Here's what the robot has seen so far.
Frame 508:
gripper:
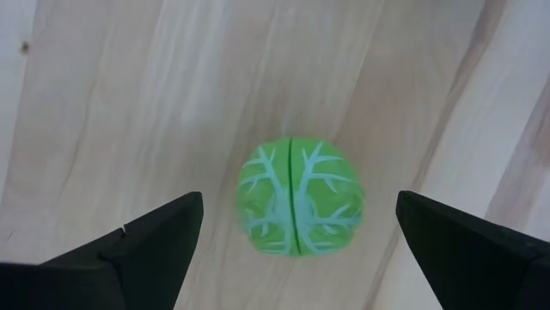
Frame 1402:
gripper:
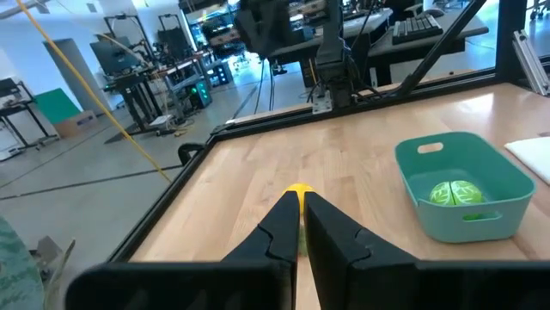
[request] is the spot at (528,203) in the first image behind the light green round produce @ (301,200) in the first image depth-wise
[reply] yes
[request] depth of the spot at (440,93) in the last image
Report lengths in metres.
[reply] 0.646
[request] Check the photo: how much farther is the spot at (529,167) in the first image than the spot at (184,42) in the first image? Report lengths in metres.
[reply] 0.022
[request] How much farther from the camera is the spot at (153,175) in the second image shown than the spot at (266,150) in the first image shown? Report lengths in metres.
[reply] 2.893
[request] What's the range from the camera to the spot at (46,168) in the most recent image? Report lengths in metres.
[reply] 4.395
